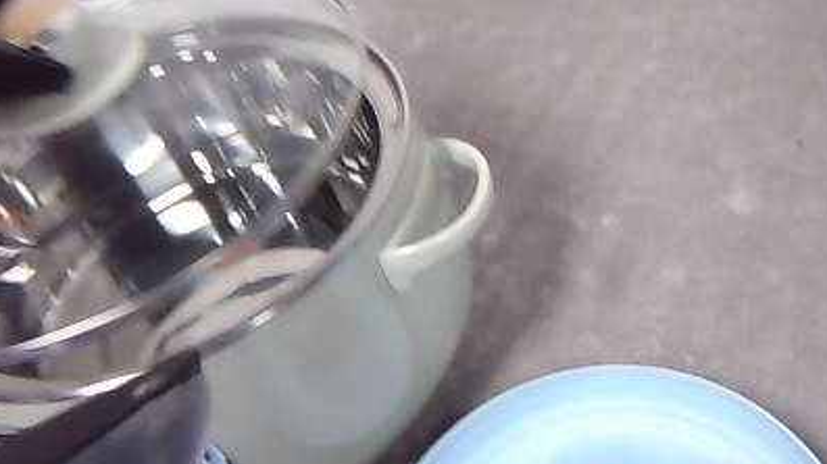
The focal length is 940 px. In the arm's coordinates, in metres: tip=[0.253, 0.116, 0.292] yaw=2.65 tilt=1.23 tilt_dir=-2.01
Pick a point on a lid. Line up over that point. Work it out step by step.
Lid: pixel (30, 223)
Where the gripper would land: below the picture
Error right in the picture: about -0.274 m
Error up in the picture: about 0.254 m
Picture right, in the arm's axes = (cos(yaw), sin(yaw)) = (cos(2.65), sin(2.65)) = (-0.882, 0.472)
Picture up, in the arm's axes = (-sin(yaw), cos(yaw)) = (-0.472, -0.882)
Move = error right * picture right + error up * picture up = -0.274 * (-0.882, 0.472) + 0.254 * (-0.472, -0.882) = (0.122, -0.353) m
Target = tip + move = (0.253, 0.116) + (0.122, -0.353) = (0.375, -0.237) m
Distance to move = sqrt(0.122^2 + (-0.353)^2) = 0.373 m
Lined up before the move (within 0.02 m)? 0.373 >= 0.02, so no
